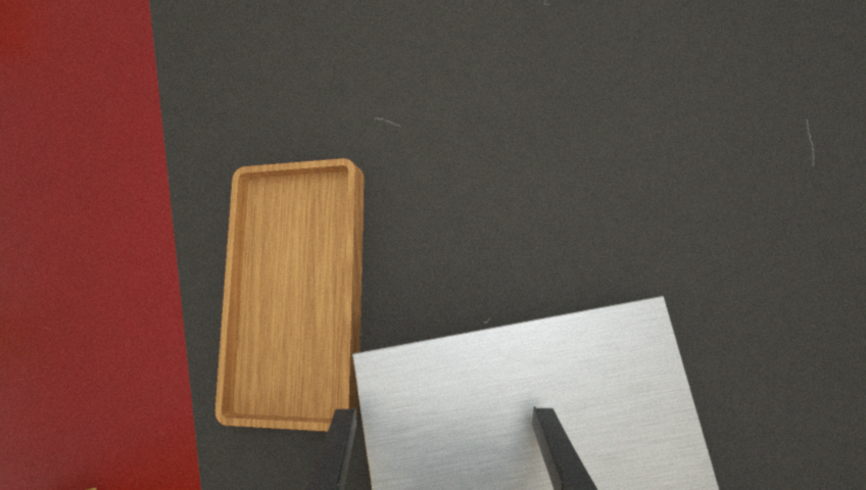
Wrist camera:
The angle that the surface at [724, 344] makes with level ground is 0°.
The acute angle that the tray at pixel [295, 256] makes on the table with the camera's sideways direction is 90°.
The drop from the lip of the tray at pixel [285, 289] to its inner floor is 0.009 m.
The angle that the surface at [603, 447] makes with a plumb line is 80°.
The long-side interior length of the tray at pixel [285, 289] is 0.123 m.
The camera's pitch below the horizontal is 75°.
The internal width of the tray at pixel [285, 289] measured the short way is 0.062 m.
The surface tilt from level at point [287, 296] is 0°.
